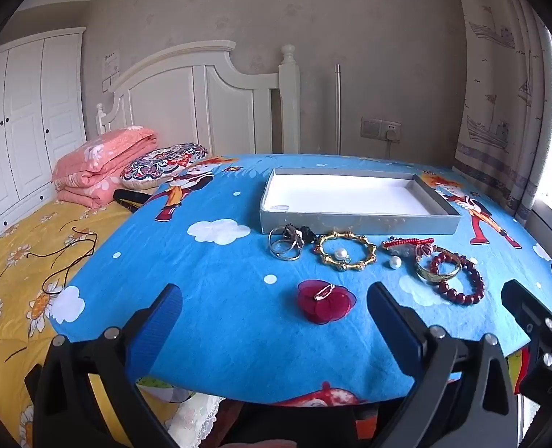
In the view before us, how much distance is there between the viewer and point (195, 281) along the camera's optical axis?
21.7 cm

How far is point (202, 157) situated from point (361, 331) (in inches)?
31.44

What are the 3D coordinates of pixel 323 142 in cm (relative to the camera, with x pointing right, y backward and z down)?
(21.0, -92.2, -35.6)

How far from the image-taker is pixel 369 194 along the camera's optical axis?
0.37 metres

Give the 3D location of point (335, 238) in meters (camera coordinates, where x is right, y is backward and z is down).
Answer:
(0.074, -0.269, 0.018)

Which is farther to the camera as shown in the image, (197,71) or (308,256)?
(197,71)

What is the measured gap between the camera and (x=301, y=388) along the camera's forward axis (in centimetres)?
12.4

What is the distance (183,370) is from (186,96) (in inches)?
46.51

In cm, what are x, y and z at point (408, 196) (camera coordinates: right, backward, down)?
(24.7, -36.5, -5.1)

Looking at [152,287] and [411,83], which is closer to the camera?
[152,287]

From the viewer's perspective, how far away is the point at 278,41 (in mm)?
740

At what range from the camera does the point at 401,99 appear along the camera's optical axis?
28.12 inches

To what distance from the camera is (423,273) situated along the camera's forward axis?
0.20 meters

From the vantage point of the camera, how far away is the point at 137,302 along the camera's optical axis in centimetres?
18.7

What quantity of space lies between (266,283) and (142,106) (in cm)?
138.6

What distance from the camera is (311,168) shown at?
40.8 cm

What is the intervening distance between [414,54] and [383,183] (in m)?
0.74

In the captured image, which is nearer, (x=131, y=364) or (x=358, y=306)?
(x=131, y=364)

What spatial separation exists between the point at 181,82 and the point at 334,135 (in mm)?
815

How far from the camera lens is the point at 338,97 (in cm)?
73.0

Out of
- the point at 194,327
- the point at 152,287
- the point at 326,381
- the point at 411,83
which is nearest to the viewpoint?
the point at 326,381

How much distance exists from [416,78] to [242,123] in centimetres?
80.5

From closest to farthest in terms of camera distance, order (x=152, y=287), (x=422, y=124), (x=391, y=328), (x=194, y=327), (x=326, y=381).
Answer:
(x=391, y=328), (x=326, y=381), (x=194, y=327), (x=152, y=287), (x=422, y=124)
